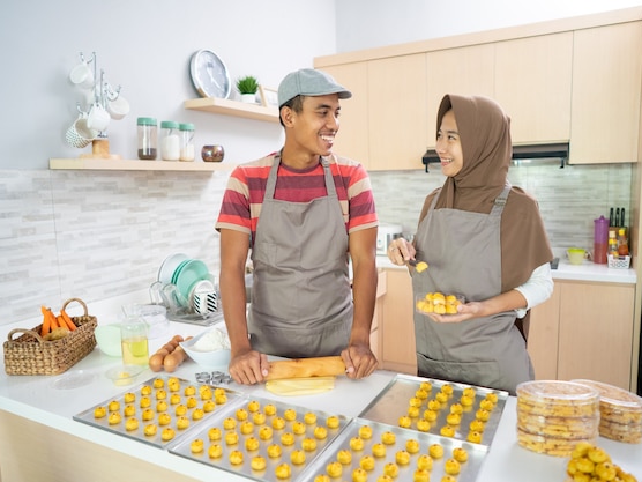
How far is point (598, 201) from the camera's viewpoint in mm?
3636

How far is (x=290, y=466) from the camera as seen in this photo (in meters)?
1.08

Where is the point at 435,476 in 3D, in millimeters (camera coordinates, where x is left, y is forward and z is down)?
(-232, 1036, 477)

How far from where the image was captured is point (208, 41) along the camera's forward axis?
2999mm

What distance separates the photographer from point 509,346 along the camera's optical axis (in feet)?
5.51

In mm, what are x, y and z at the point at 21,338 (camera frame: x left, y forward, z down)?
(1054, 1757, 341)

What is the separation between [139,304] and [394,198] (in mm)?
2483

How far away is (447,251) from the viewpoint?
173cm

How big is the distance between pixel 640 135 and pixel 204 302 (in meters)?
2.77

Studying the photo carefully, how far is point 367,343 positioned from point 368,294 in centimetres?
20

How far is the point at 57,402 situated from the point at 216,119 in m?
2.04

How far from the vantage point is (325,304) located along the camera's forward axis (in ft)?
5.94

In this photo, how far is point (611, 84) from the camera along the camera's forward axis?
10.6 feet

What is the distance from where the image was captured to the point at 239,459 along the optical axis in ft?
3.58

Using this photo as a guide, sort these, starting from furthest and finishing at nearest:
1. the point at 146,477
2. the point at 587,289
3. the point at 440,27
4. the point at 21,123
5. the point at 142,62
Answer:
1. the point at 440,27
2. the point at 587,289
3. the point at 142,62
4. the point at 21,123
5. the point at 146,477

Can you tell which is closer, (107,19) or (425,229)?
(425,229)

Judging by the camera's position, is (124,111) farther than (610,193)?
No

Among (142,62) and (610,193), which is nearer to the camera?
(142,62)

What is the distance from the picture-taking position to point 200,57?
2.90m

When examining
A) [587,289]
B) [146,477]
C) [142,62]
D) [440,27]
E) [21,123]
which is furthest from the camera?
[440,27]

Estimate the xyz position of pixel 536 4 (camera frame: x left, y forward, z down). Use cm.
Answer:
(-157, 376, -173)

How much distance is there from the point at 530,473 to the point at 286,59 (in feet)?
11.1

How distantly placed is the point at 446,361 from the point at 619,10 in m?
2.70
